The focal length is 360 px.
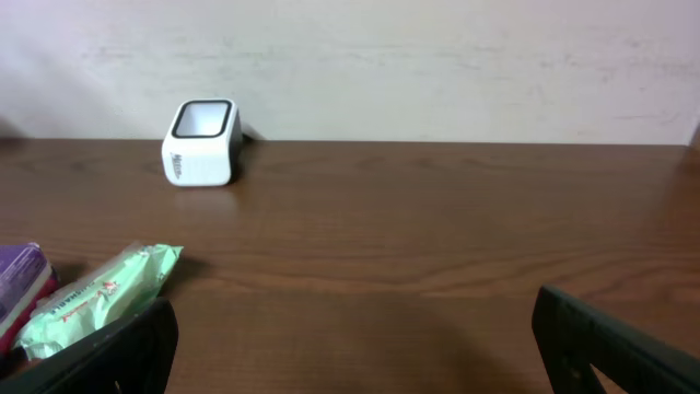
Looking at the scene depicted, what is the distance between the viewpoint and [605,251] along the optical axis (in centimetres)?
36.4

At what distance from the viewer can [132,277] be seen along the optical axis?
11.07 inches

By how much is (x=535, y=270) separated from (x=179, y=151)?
43.1 cm

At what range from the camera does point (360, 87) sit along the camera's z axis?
0.57 metres

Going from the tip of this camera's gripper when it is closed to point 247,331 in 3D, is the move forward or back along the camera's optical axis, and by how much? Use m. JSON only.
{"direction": "forward", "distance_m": 0.188}

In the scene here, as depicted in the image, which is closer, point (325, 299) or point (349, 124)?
point (325, 299)

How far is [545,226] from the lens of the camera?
40.2cm

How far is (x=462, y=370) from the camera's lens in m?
0.25

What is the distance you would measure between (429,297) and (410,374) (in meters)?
0.08

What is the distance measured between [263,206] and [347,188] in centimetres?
11.3

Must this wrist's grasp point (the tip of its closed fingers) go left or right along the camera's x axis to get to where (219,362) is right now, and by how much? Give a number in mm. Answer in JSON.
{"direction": "left", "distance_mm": 94}

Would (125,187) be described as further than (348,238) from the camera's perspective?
Yes

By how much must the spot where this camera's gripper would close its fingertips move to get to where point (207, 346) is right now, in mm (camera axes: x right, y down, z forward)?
(-107, 81, 177)

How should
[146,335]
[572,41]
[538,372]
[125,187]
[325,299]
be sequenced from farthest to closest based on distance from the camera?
[572,41] > [125,187] > [325,299] > [538,372] > [146,335]

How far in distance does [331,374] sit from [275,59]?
1.517ft

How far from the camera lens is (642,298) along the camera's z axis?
0.31 metres

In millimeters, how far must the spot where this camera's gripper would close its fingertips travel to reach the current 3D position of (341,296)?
226

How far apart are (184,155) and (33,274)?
0.21 m

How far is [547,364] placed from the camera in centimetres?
9.1

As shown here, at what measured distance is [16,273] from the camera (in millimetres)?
275

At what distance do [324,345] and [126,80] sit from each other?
54.8 centimetres

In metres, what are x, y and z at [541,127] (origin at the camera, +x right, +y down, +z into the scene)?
(0.328, -0.114, 0.593)

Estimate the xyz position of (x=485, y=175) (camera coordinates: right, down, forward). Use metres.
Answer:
(0.198, -0.028, 0.507)

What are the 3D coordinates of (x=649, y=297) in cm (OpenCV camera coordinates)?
(26.8, 9.0, 31.1)

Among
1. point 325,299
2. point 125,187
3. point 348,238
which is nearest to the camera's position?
point 325,299

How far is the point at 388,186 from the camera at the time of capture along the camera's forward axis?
482 millimetres
